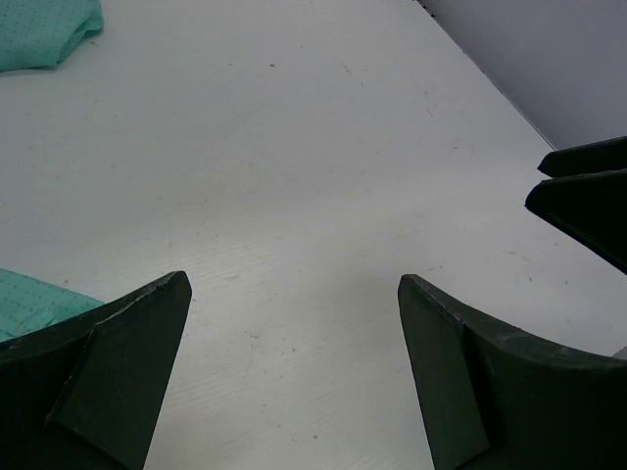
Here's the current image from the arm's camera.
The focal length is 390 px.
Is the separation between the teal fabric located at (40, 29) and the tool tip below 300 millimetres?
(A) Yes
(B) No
B
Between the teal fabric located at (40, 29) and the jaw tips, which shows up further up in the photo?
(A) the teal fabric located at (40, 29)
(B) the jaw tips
A
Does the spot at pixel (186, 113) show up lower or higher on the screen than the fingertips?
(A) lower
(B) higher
B
